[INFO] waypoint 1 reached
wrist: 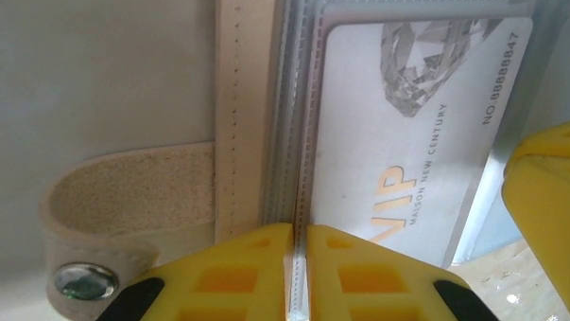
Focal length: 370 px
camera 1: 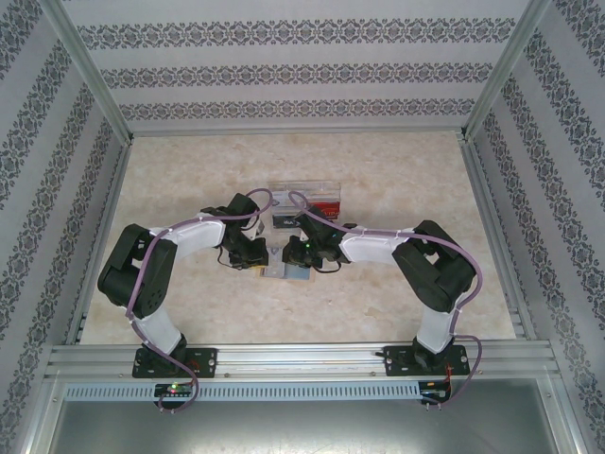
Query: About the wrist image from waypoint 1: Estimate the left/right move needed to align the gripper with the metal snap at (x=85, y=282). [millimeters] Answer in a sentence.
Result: Taken left-right from the claw, the metal snap at (x=85, y=282) is located 36mm left.
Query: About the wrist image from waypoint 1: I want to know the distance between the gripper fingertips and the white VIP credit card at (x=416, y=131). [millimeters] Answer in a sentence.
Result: The distance separating the white VIP credit card at (x=416, y=131) from the fingertips is 40mm.
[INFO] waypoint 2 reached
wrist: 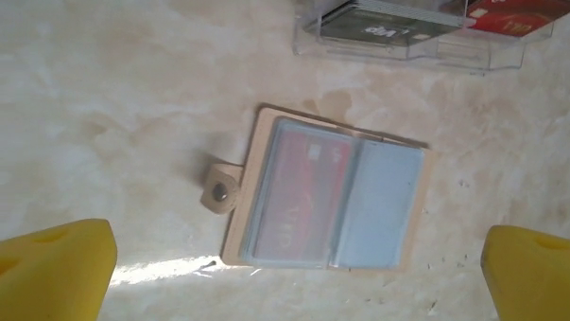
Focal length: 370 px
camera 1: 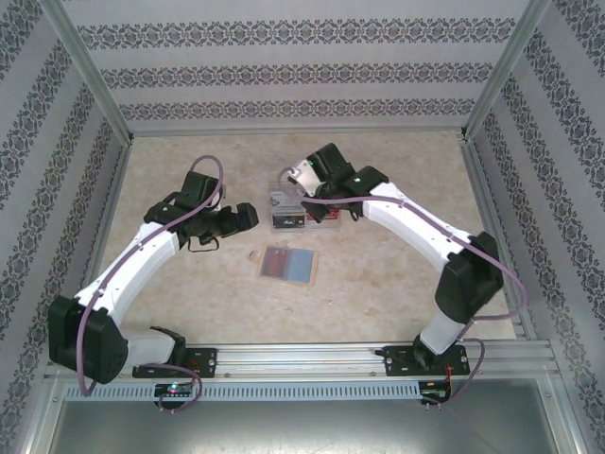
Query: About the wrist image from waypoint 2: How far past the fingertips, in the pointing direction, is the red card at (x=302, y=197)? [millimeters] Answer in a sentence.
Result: Depth-wise, along the approach, the red card at (x=302, y=197) lies in front of the fingers by 130mm.
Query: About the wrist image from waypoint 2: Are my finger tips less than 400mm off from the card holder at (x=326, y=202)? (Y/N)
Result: Y
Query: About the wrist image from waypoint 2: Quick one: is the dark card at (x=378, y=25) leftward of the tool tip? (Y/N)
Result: N
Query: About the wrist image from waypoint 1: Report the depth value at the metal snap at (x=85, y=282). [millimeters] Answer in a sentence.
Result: The distance between the lens and the metal snap at (x=85, y=282) is 61mm.
